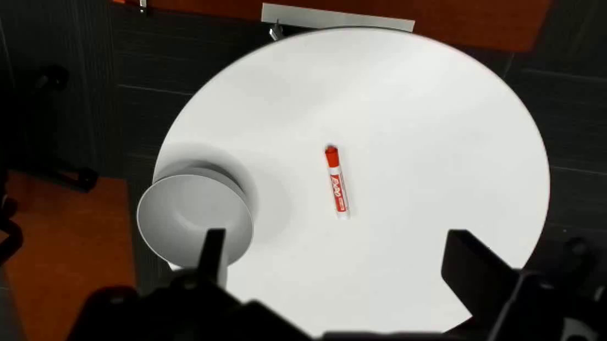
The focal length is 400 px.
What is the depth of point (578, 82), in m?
1.187
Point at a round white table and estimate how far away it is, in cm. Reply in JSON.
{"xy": [453, 110], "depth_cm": 53.0}
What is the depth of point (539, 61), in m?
1.169
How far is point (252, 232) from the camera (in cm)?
56.8
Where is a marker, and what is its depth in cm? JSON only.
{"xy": [337, 184], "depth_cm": 59.1}
